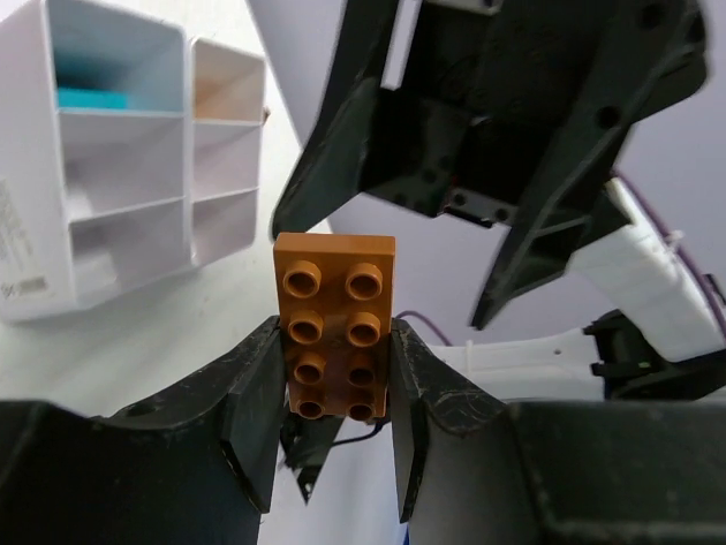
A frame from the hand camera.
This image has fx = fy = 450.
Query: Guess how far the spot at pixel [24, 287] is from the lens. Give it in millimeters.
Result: 255 millimeters
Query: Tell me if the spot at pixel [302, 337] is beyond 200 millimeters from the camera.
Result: no
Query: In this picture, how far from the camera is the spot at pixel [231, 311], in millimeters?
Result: 478 millimeters
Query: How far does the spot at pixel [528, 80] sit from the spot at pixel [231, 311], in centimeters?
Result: 38.4 centimeters
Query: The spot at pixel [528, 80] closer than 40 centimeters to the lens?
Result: yes
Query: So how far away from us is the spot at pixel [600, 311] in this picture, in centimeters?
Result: 75.6 centimeters
